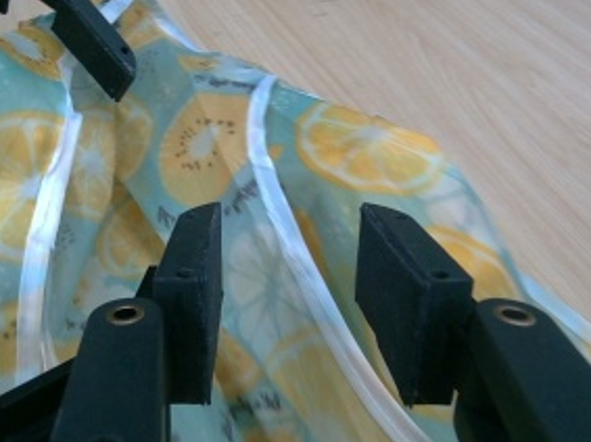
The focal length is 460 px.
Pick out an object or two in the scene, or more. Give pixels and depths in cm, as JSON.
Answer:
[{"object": "cloth", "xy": [249, 159], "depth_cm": 15.2}, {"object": "white tape strip", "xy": [301, 263], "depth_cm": 12.0}]

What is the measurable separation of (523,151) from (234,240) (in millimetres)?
271

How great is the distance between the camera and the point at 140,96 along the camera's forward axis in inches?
7.47

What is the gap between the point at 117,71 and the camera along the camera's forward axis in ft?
0.554

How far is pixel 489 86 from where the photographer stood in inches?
14.84

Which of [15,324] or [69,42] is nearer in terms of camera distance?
[15,324]

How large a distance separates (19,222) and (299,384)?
8.9cm

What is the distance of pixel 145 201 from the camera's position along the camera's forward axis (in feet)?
0.586

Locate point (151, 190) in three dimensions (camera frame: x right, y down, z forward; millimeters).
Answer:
(-58, -12, 177)

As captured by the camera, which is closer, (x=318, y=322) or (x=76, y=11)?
(x=318, y=322)

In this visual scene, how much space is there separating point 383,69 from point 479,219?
10.40 inches

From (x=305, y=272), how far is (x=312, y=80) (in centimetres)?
26.4

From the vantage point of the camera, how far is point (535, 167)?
12.88 inches

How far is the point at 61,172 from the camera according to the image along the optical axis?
145mm

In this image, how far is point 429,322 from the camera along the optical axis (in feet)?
0.250

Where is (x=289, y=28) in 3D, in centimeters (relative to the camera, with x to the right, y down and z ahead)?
(-0.6, -16.7, 38.8)

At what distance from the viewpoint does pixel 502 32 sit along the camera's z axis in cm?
42.9

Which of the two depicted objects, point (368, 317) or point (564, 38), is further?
point (564, 38)
